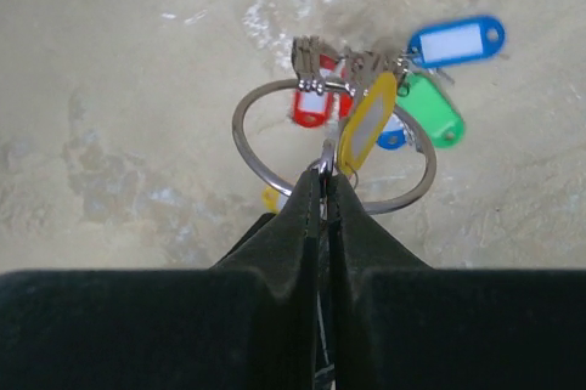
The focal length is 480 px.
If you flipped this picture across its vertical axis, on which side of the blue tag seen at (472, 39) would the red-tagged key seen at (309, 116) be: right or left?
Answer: right
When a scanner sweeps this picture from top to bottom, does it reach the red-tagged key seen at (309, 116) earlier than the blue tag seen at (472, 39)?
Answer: no
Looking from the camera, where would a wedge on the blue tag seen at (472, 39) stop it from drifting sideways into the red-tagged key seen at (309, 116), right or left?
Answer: left
